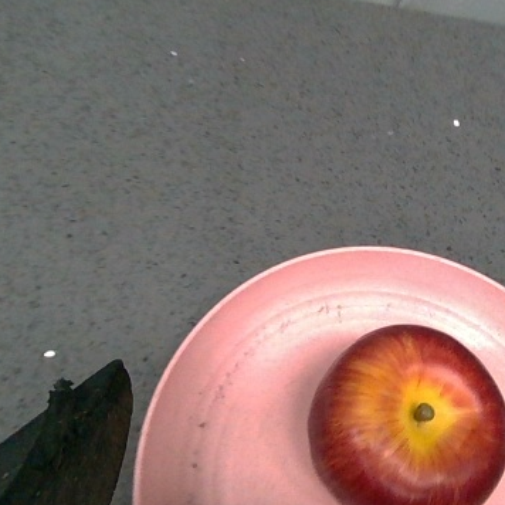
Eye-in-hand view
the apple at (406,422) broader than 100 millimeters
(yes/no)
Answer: No
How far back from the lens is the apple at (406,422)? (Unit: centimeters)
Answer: Approx. 20.8 centimeters
